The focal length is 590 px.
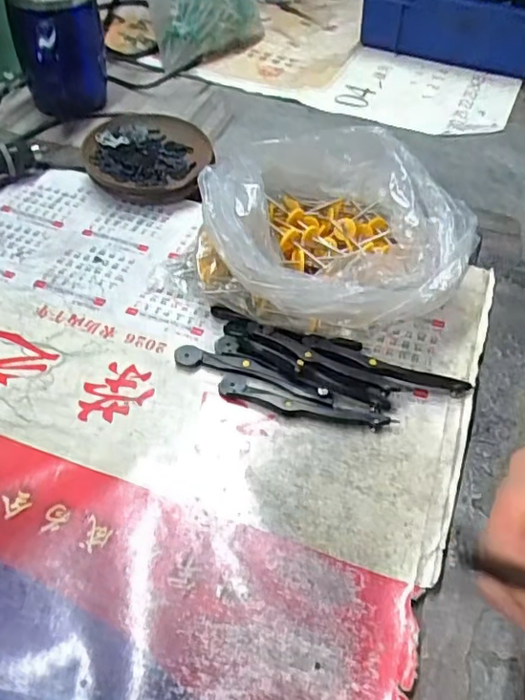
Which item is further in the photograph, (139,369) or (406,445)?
(139,369)

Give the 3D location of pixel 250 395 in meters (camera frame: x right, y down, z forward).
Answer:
(-0.008, 0.031, 0.389)

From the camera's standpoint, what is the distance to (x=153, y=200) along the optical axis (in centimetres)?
52.7

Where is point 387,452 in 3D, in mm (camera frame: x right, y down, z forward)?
(78, 64, 366)

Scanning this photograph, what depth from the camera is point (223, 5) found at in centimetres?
69.1

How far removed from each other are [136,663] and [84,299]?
0.877ft

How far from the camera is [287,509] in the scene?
1.110 ft

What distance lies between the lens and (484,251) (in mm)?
497

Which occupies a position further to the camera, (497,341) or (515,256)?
(515,256)

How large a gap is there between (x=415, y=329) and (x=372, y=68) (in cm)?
42.0

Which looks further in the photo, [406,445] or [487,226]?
[487,226]

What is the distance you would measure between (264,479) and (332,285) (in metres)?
0.13

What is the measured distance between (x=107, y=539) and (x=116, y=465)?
4.8cm

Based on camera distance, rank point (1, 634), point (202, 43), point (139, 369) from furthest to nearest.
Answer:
point (202, 43) → point (139, 369) → point (1, 634)

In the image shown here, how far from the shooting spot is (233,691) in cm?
27.3

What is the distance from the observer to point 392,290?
1.299ft

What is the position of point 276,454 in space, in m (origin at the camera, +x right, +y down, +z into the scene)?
(0.009, 0.065, 0.365)

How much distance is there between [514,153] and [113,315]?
1.426ft

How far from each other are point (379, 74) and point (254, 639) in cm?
64.3

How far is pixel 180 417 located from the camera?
382 millimetres

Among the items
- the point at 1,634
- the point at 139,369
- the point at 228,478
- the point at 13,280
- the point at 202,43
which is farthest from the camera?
the point at 202,43

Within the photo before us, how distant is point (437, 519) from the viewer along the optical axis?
338 millimetres

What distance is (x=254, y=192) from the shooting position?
1.265 feet
